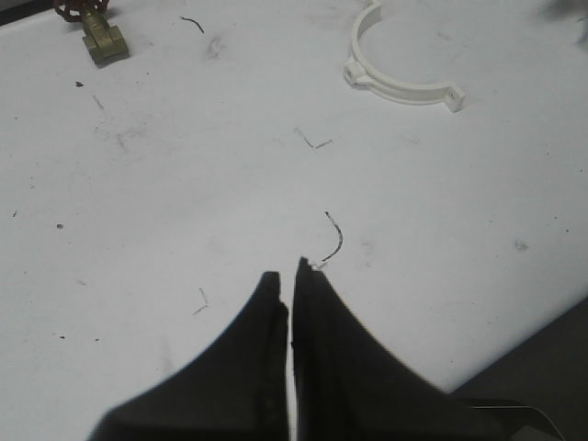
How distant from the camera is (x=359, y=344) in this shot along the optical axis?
0.09 m

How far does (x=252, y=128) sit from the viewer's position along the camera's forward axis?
1.304ft

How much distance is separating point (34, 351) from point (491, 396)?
30.3 centimetres

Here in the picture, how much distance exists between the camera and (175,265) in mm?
334

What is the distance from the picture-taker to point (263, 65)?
0.43 m

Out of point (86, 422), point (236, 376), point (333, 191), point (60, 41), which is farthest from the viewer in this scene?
point (60, 41)

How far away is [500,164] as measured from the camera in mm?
381

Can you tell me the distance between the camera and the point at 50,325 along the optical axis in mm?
312

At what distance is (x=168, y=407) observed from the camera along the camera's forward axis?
0.06m

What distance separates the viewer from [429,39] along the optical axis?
1.483 feet

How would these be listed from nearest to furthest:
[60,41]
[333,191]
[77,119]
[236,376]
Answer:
[236,376] < [333,191] < [77,119] < [60,41]

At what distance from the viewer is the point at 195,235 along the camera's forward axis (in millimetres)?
346

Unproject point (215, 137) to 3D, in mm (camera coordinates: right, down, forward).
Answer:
(-69, -55, 392)

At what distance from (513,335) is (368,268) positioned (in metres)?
0.11

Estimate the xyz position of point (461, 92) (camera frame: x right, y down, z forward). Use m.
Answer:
(0.145, -0.094, 0.395)

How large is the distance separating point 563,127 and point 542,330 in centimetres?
18.8

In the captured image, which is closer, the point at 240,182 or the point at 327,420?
the point at 327,420

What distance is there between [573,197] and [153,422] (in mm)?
394

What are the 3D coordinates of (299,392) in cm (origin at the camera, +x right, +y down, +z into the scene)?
(0.1, 4.4, 10.3)

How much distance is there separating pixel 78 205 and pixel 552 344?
0.36 m

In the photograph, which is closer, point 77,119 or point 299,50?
point 77,119

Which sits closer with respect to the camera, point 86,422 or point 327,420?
point 327,420

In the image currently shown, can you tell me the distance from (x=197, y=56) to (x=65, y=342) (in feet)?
0.91
